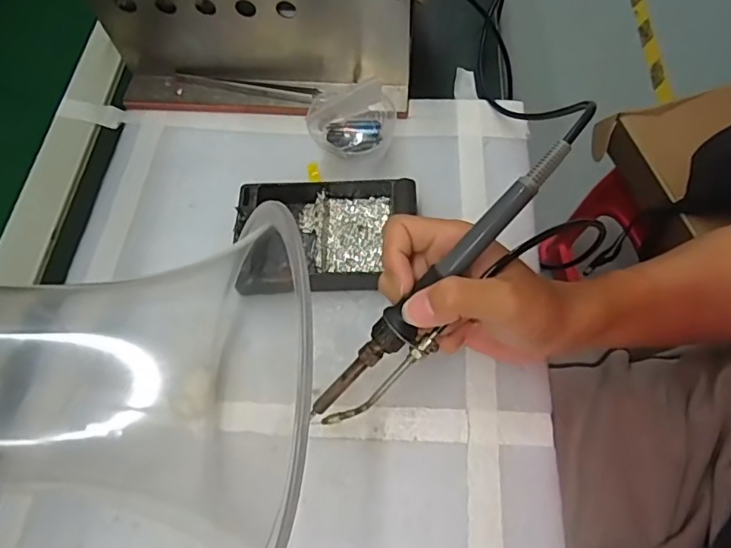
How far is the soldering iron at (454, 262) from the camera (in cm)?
28.5
